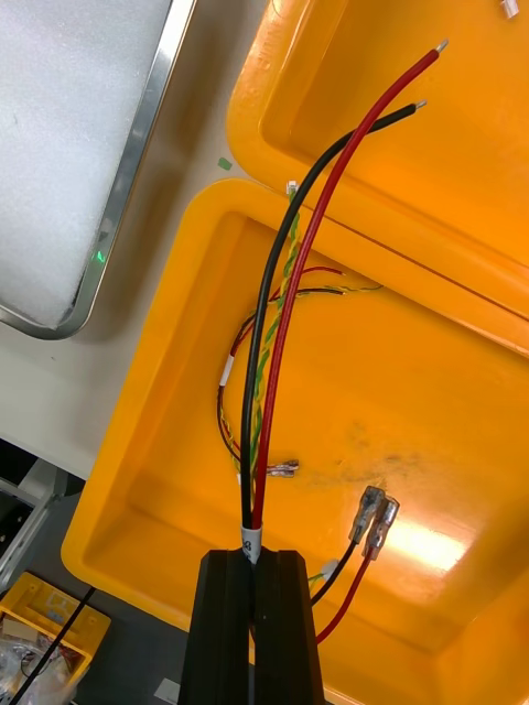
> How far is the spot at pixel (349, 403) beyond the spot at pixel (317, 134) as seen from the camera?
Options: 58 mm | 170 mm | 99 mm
58 mm
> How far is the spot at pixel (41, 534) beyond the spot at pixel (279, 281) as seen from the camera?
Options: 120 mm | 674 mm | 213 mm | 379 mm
379 mm
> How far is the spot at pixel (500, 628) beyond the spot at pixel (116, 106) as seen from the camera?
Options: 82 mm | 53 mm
82 mm
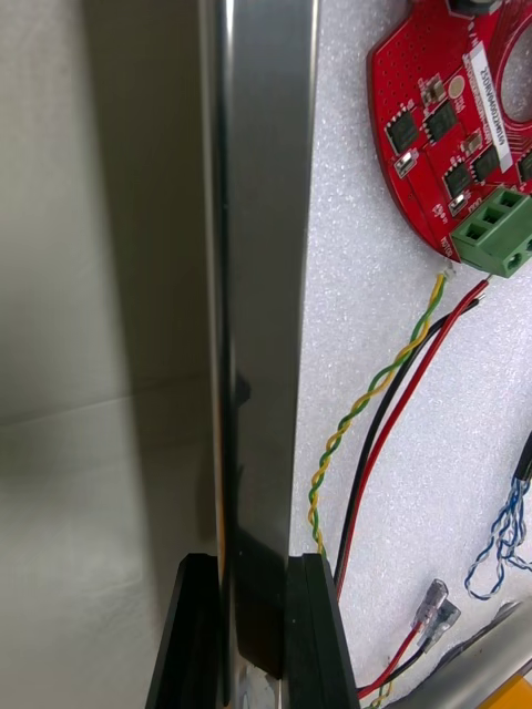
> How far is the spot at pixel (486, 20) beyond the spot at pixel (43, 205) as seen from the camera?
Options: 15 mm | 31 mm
31 mm
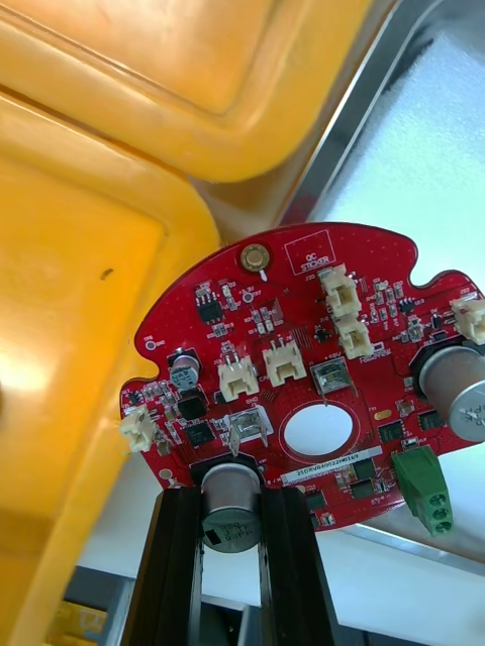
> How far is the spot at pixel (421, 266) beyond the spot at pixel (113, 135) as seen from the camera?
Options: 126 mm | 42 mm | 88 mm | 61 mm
88 mm
